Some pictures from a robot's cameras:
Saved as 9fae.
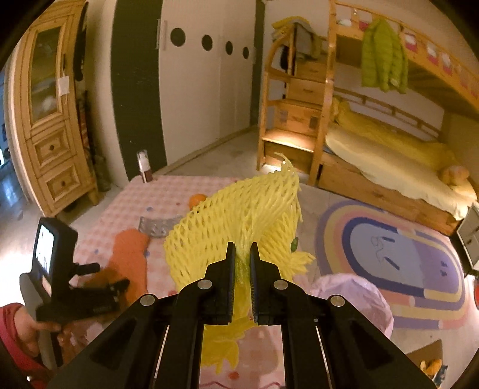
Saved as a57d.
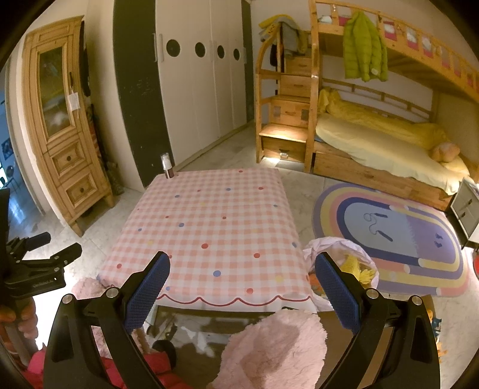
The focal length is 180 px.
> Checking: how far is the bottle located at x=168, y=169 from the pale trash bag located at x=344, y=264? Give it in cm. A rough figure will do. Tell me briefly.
About 69 centimetres.
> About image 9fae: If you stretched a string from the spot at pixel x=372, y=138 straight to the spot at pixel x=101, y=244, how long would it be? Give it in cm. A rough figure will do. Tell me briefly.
Estimated: 229 centimetres.
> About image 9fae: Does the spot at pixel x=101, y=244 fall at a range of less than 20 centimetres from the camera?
no
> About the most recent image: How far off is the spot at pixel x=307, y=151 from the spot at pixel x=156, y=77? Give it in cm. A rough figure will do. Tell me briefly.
Around 130 centimetres.
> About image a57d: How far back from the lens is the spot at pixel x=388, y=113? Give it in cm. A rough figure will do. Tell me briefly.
Roughly 175 centimetres from the viewpoint.
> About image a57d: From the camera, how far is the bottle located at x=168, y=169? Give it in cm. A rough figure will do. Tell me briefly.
About 61 centimetres from the camera.
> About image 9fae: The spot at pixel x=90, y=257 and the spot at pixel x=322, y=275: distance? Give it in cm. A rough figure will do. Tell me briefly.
Best guess: 82 centimetres.
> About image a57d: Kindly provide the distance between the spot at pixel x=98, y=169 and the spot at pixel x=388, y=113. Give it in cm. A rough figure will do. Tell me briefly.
I get 332 centimetres.
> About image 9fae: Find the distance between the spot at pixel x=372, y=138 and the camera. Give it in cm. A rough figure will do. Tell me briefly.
Around 156 centimetres.
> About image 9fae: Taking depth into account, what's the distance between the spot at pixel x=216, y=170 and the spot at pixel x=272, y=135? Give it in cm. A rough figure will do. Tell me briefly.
Straight line: 54 centimetres.
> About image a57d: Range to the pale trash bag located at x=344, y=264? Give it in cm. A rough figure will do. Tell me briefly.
Approximately 53 centimetres.
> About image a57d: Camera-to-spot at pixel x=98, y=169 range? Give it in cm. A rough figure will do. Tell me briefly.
Close to 100 centimetres.
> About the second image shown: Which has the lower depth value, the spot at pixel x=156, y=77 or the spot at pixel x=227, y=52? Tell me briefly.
The spot at pixel x=156, y=77 is closest.
